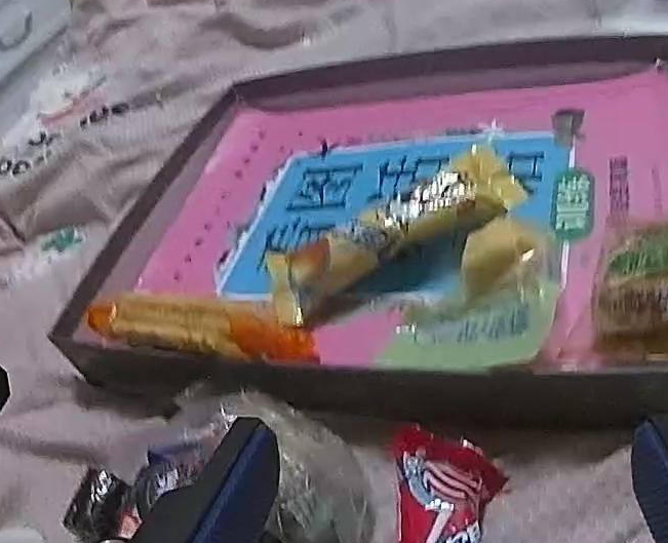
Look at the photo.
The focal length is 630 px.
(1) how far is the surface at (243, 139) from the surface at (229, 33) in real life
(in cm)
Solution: about 17.5cm
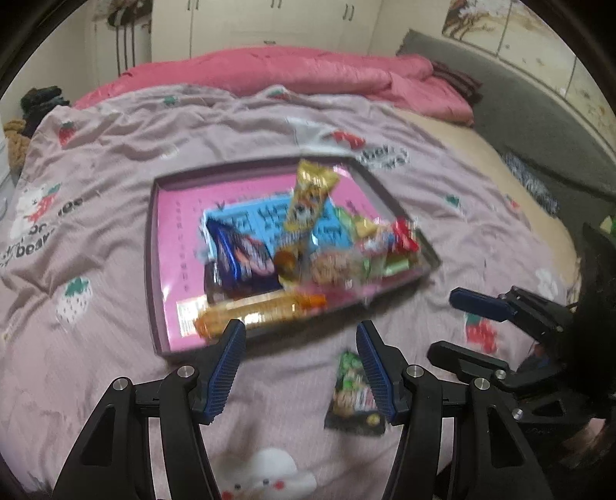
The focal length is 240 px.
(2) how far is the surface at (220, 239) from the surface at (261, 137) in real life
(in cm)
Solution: about 27.6cm
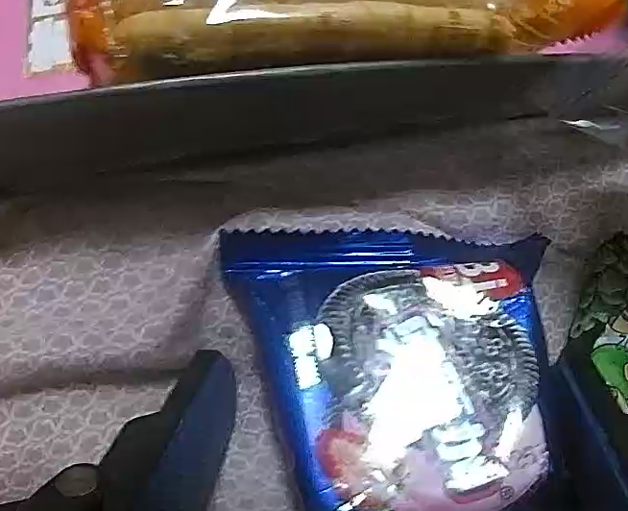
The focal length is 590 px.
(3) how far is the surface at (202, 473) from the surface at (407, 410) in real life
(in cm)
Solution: about 3.8cm
